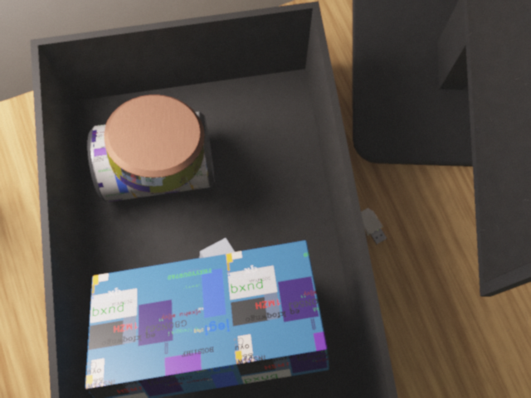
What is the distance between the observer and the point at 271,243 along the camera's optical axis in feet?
2.08

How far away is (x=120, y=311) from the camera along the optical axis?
497mm

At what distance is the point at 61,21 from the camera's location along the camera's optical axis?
87.7cm

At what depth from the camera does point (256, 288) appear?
1.625 ft

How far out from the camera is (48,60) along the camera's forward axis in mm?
591

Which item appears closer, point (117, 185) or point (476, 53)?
point (476, 53)

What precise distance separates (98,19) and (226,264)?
1.764 ft

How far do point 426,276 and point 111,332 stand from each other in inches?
12.22

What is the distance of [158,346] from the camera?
18.69 inches

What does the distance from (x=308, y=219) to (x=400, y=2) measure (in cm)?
26.5

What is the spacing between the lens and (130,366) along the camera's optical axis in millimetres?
467

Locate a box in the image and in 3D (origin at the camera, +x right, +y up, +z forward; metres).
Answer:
(205,324), at (-0.045, -0.095, 0.481)

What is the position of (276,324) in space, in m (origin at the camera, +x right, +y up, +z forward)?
(0.008, -0.094, 0.474)

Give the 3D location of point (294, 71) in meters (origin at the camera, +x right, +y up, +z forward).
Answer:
(0.031, 0.137, 0.685)

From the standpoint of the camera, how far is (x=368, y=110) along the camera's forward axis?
2.180 ft

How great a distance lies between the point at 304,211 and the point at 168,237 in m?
0.14

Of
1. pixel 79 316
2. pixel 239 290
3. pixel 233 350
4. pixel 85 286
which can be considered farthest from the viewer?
pixel 85 286
